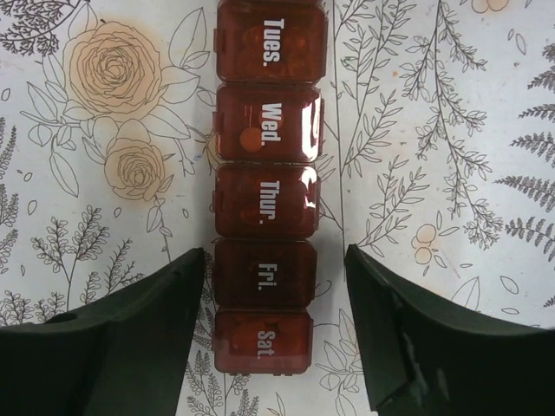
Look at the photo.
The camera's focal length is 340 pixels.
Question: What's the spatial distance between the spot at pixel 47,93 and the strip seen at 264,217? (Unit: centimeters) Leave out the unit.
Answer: 11

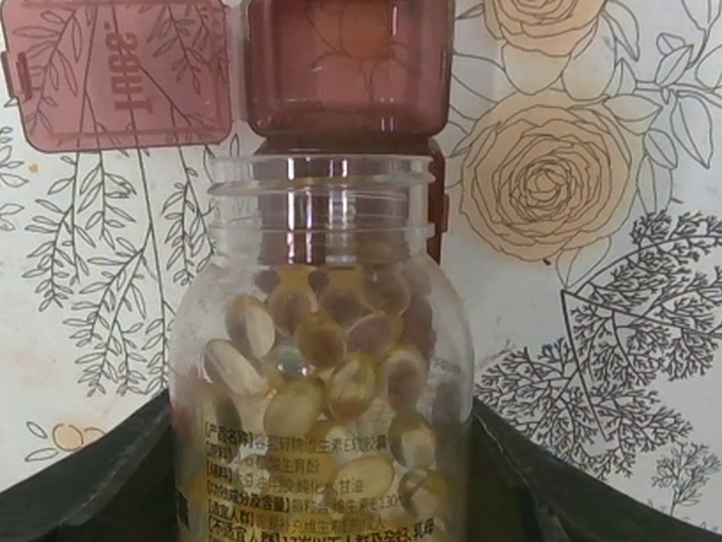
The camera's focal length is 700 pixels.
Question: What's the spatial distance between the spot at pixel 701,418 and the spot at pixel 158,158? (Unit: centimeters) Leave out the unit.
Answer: 16

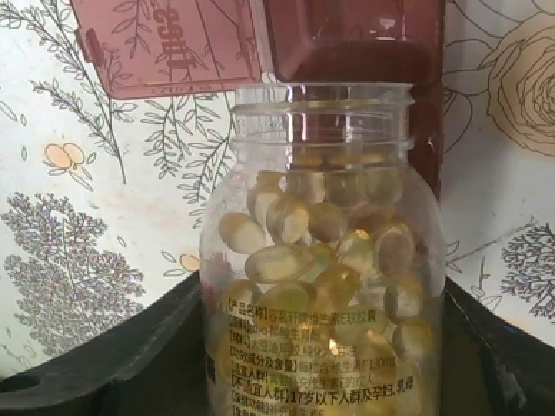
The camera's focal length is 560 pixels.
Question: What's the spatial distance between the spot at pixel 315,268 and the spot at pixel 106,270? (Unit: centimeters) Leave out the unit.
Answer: 16

